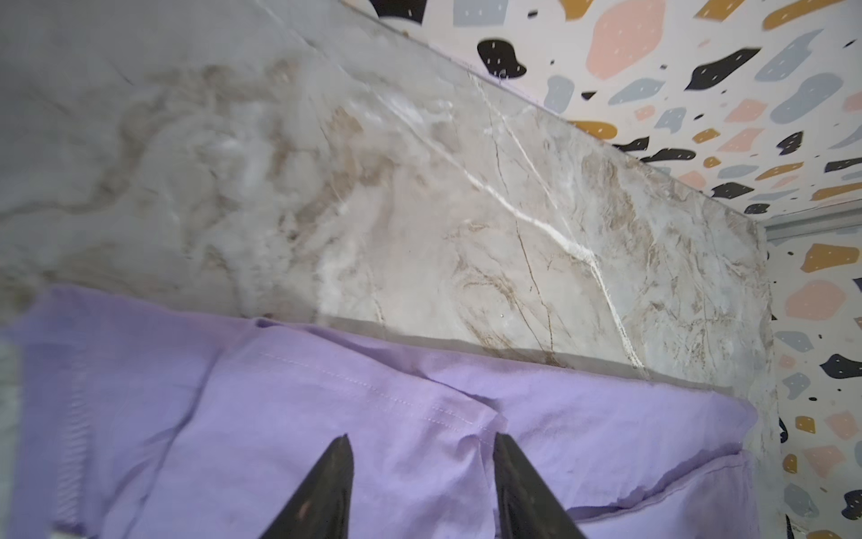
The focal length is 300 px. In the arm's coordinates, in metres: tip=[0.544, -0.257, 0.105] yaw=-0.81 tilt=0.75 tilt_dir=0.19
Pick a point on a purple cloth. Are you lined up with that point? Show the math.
Purple cloth: pixel (186, 412)
Going straight down, the gripper lands at: (353, 400)
Offset right in the image ≈ -0.074 m
Offset up in the image ≈ 0.003 m
Image right, in the arm's axes = (cos(yaw), sin(yaw)) = (cos(-0.81), sin(-0.81)) = (0.689, -0.724)
Image up, in the arm's axes = (-sin(yaw), cos(yaw)) = (0.724, 0.689)
Move = offset right × image right + offset up × image up = -0.074 × (0.689, -0.724) + 0.003 × (0.724, 0.689) = (-0.049, 0.056) m
Goal = tip + move = (0.544, -0.257) + (-0.049, 0.056) = (0.495, -0.201) m
Distance to move = √((-0.049)² + 0.056²) = 0.074 m
Lined up (within 0.02 m)? 0.074 ≥ 0.02, so no
